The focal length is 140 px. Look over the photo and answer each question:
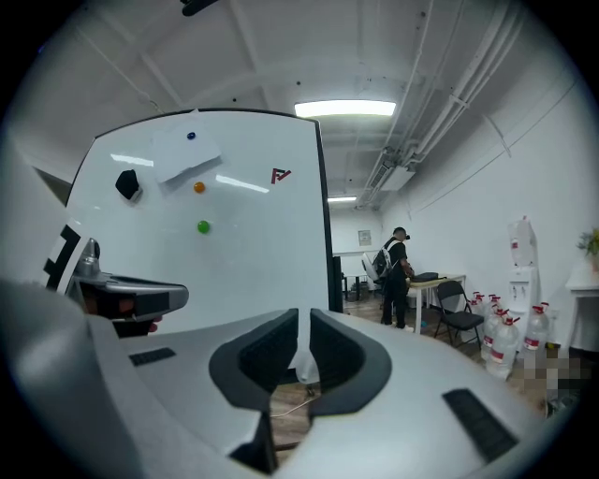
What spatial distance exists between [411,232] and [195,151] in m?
4.333

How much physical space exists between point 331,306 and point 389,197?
514.1 cm

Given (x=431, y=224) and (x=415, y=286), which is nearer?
(x=415, y=286)

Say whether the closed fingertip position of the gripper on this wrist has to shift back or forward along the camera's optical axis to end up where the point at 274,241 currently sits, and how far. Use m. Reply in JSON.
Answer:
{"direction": "forward", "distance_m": 0.268}

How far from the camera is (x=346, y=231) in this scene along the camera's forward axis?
16.301ft

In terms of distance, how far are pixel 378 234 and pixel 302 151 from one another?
531.5 cm

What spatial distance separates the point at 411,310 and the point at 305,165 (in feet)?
11.870

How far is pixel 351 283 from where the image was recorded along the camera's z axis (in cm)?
461.5

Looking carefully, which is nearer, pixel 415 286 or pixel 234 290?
pixel 234 290

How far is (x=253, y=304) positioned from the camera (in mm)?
328

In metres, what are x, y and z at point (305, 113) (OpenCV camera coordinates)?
(0.041, -1.585, 1.427)

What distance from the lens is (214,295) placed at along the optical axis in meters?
0.305

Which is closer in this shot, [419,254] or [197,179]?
[197,179]

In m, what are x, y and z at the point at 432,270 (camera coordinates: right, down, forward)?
(2.823, 0.676, 2.372)

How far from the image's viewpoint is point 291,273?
371mm

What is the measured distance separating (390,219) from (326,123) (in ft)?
11.986

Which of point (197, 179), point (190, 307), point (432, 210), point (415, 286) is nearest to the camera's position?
point (190, 307)

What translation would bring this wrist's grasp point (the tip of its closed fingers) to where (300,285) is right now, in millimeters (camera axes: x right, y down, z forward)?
(3, 72, 264)

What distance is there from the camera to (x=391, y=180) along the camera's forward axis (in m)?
2.998

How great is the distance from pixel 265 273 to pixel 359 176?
13.758 ft

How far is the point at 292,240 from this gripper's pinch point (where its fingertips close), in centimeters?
28.7

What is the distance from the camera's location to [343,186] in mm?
4212

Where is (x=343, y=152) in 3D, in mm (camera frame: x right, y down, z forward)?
(944, -1989, 2835)

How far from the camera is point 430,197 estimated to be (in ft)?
7.794

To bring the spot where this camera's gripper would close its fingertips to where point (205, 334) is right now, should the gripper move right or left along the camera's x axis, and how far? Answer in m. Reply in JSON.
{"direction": "left", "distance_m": 0.038}

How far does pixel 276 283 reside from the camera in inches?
13.98

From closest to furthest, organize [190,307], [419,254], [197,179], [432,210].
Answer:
[190,307] → [197,179] → [432,210] → [419,254]
